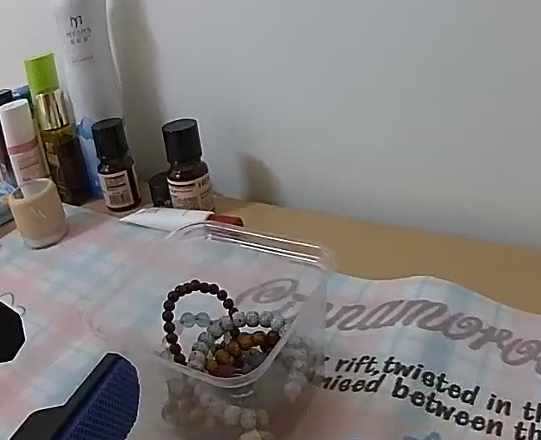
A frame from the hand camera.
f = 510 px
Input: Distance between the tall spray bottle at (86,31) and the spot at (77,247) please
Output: Roughly 19.3 cm.
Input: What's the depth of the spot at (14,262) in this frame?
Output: Maybe 40.8 cm.
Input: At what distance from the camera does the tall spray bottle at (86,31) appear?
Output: I'd say 42.5 cm.
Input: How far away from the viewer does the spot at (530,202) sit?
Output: Roughly 34.4 cm.
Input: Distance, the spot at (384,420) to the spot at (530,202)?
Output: About 21.4 cm apart.
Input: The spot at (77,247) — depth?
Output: Somewhere near 41.5 cm.
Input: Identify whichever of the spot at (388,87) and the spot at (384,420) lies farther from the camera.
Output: The spot at (388,87) is farther.
